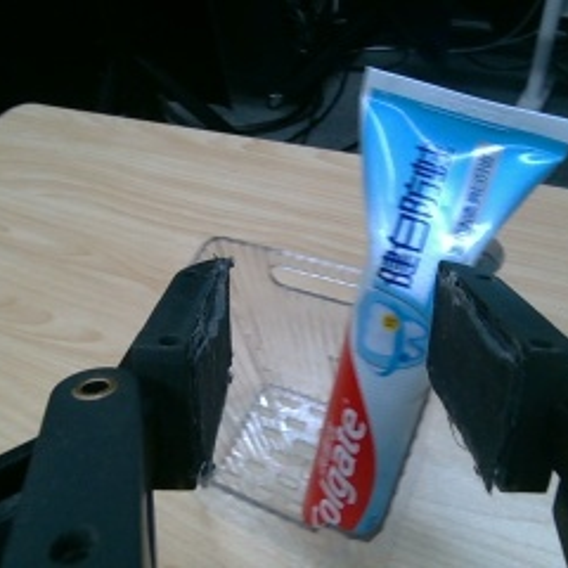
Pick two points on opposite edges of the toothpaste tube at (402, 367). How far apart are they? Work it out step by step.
Physical size: about 14.7 cm
Edge pixels: (359, 535), (473, 100)
Size in the image = sqrt((473 - 359)^2 + (535 - 100)^2) = 450 px
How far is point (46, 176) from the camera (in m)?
0.494
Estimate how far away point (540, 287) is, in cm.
32.0
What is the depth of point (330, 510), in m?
0.194
